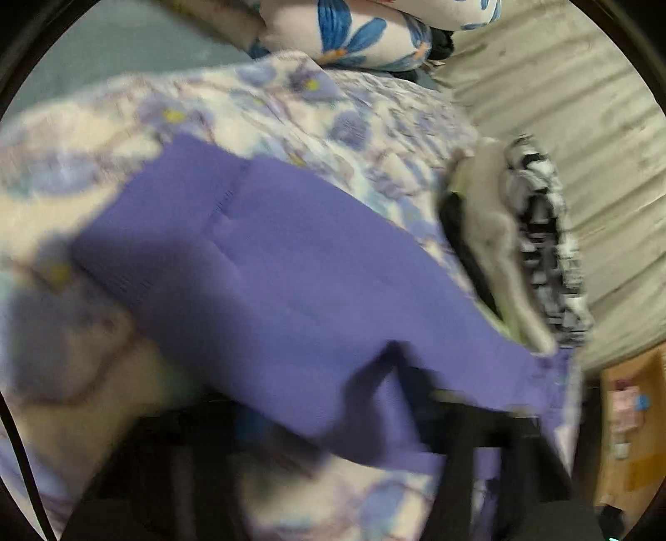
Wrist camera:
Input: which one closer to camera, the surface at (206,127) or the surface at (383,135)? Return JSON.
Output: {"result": "surface at (206,127)"}
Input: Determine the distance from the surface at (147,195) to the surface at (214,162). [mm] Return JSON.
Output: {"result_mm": 38}
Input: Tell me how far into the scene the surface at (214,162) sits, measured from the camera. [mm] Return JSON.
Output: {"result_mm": 105}
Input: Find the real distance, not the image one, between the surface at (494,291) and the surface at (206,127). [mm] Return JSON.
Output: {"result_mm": 332}
